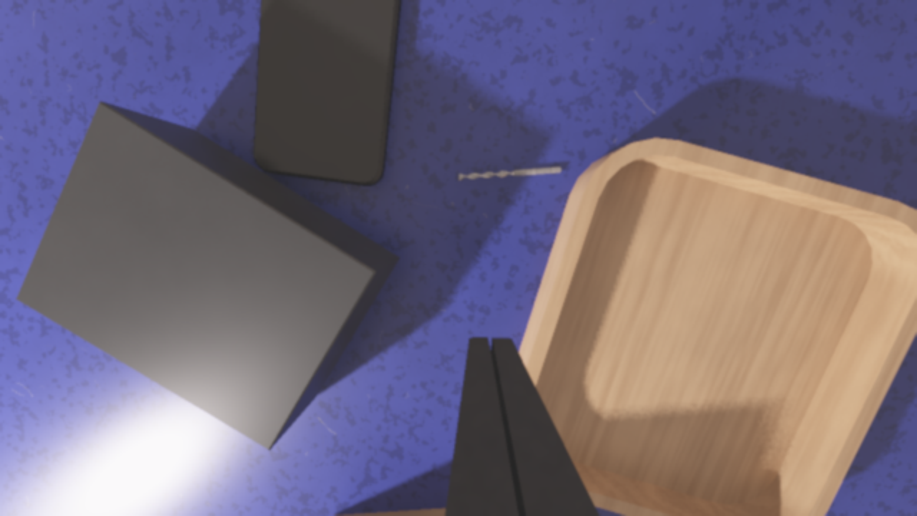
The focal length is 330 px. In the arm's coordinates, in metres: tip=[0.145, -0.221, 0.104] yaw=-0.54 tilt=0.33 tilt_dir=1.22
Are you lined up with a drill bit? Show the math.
Drill bit: pixel (515, 172)
Spot straight below the gripper: (481, 275)
Error right in the picture ≈ 0.017 m
Error up in the picture ≈ 0.058 m
Picture right, in the arm's axes = (cos(yaw), sin(yaw)) = (cos(-0.54), sin(-0.54)) = (0.858, -0.514)
Picture up, in the arm's axes = (-sin(yaw), cos(yaw)) = (0.514, 0.858)
Move = error right × picture right + error up × picture up = 0.017 × (0.858, -0.514) + 0.058 × (0.514, 0.858) = (0.044, 0.041) m
New position = tip + move = (0.145, -0.221) + (0.044, 0.041) = (0.189, -0.180) m
Distance to move = √(0.044² + 0.041²) = 0.060 m
Lined up (within 0.02 m)? 0.060 ≥ 0.02, so no
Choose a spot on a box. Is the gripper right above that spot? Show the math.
Box: pixel (202, 273)
Spot straight below the gripper: (481, 275)
Error right in the picture ≈ -0.127 m
Error up in the picture ≈ 0.007 m
Picture right, in the arm's axes = (cos(yaw), sin(yaw)) = (cos(-0.54), sin(-0.54)) = (0.858, -0.514)
Picture up, in the arm's axes = (-sin(yaw), cos(yaw)) = (0.514, 0.858)
Move = error right × picture right + error up × picture up = -0.127 × (0.858, -0.514) + 0.007 × (0.514, 0.858) = (-0.105, 0.071) m
New position = tip + move = (0.145, -0.221) + (-0.105, 0.071) = (0.040, -0.150) m
Distance to move = √((-0.105)² + 0.071²) = 0.127 m
Lined up (within 0.02 m)? 0.127 ≥ 0.02, so no
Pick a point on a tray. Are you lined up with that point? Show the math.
Tray: pixel (718, 330)
Spot straight below the gripper: (481, 275)
Error right in the picture ≈ 0.134 m
Error up in the picture ≈ -0.027 m
Picture right, in the arm's axes = (cos(yaw), sin(yaw)) = (cos(-0.54), sin(-0.54)) = (0.858, -0.514)
Picture up, in the arm's axes = (-sin(yaw), cos(yaw)) = (0.514, 0.858)
Move = error right × picture right + error up × picture up = 0.134 × (0.858, -0.514) + (-0.027) × (0.514, 0.858) = (0.101, -0.092) m
New position = tip + move = (0.145, -0.221) + (0.101, -0.092) = (0.246, -0.313) m
Distance to move = √(0.101² + (-0.092)²) = 0.137 m
Lined up (within 0.02 m)? 0.137 ≥ 0.02, so no
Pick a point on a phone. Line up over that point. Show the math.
Phone: pixel (325, 88)
Spot straight below the gripper: (481, 275)
Error right in the picture ≈ -0.086 m
Error up in the picture ≈ 0.100 m
Picture right, in the arm's axes = (cos(yaw), sin(yaw)) = (cos(-0.54), sin(-0.54)) = (0.858, -0.514)
Picture up, in the arm's axes = (-sin(yaw), cos(yaw)) = (0.514, 0.858)
Move = error right × picture right + error up × picture up = -0.086 × (0.858, -0.514) + 0.100 × (0.514, 0.858) = (-0.022, 0.130) m
New position = tip + move = (0.145, -0.221) + (-0.022, 0.130) = (0.123, -0.091) m
Distance to move = √((-0.022)² + 0.130²) = 0.132 m
Lined up to begin with (within 0.02 m)? 0.132 ≥ 0.02, so no
